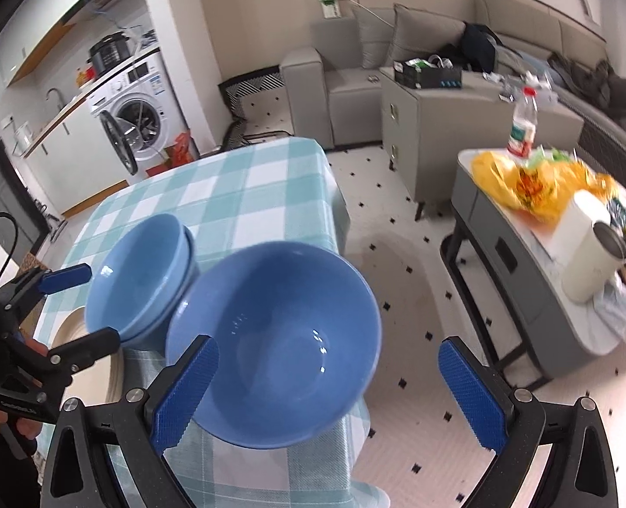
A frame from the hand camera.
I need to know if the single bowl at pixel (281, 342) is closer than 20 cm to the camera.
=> no
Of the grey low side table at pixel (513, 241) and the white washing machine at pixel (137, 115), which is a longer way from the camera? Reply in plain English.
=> Probably the white washing machine.
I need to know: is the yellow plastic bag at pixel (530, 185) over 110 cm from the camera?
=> no
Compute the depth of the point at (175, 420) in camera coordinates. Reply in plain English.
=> The depth is 6.6 cm.
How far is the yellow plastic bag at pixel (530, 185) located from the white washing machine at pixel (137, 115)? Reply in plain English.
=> It's about 188.2 cm.
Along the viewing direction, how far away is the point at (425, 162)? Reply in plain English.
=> Its depth is about 71.5 cm.
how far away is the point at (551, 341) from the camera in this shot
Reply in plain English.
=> About 31.8 cm.
